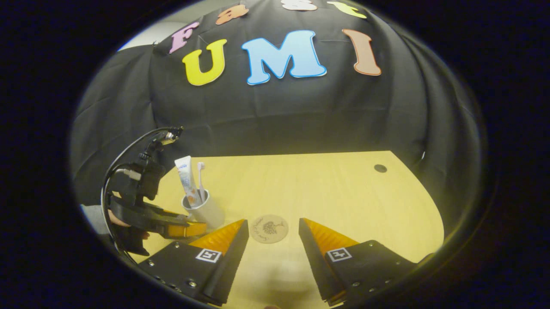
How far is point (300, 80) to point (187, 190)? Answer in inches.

Approximately 22 in

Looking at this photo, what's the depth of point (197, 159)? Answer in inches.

Approximately 26 in

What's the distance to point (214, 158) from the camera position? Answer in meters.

Approximately 0.65 m

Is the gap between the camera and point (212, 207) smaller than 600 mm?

Yes

